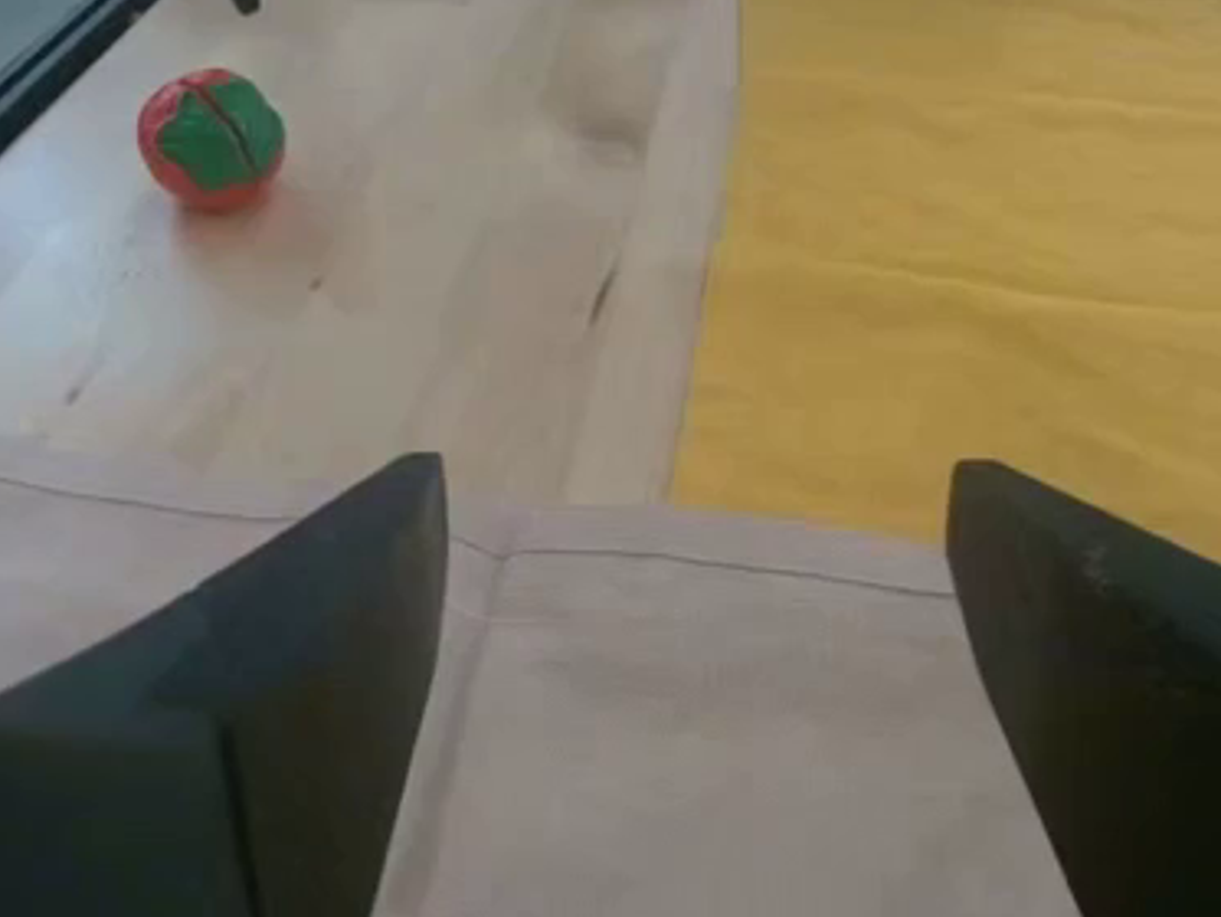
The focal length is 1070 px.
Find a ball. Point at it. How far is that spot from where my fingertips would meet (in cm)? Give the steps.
Where the fingertips would meet: pixel (694, 534), depth ≈ 10.9 cm
Ball: pixel (207, 119), depth ≈ 32.9 cm
Forward = object depth - fingertip depth = 32.9 - 10.9 = 22.0 cm
Right of the fingertips ≈ -12.9 cm
Down from the fingertips ≈ -9.1 cm
Straight-line distance = √(forward² + right² + down²) = √(22.0² + (-12.9)² + (-9.1)²) = 27.1 cm
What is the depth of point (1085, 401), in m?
0.287
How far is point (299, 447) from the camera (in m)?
0.280
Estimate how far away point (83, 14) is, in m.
0.452
